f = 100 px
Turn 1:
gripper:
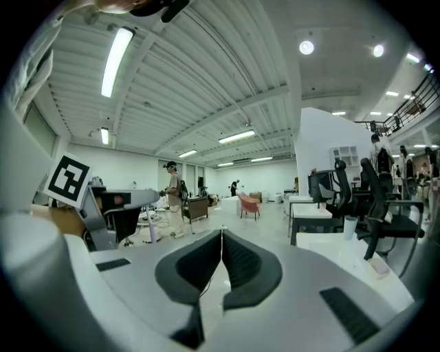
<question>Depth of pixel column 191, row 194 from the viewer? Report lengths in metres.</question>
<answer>3.55 meters</answer>
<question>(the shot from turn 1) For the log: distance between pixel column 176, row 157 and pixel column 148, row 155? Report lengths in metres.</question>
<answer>1.40 meters</answer>
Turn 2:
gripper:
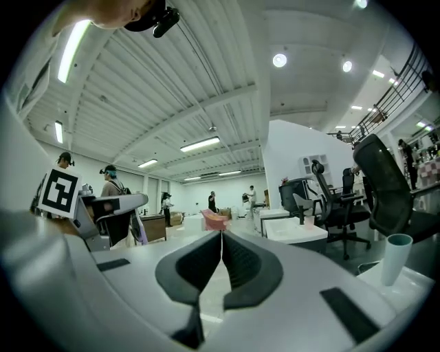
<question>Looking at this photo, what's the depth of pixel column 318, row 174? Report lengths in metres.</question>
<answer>1.03 meters</answer>
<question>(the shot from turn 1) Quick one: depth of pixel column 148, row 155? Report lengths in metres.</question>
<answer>4.47 meters</answer>
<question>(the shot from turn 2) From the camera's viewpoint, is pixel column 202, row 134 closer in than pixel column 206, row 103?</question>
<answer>no</answer>
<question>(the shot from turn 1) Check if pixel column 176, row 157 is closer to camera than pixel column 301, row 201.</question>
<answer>no</answer>
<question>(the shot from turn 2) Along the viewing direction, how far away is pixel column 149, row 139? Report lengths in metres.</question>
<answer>2.32 meters</answer>
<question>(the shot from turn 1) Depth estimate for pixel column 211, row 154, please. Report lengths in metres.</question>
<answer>5.09 meters</answer>
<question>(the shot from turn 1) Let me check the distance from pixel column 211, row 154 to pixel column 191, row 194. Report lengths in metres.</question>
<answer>2.41 meters</answer>
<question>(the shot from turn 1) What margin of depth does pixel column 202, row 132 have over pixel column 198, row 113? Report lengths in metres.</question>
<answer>0.95 meters</answer>
